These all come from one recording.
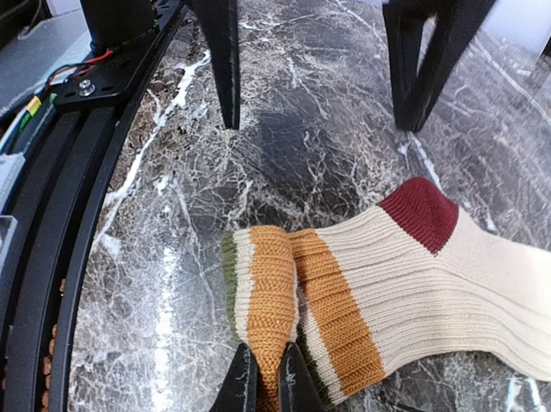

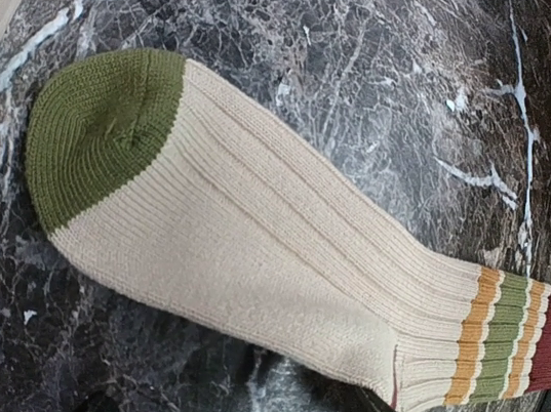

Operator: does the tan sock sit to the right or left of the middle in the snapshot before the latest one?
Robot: right
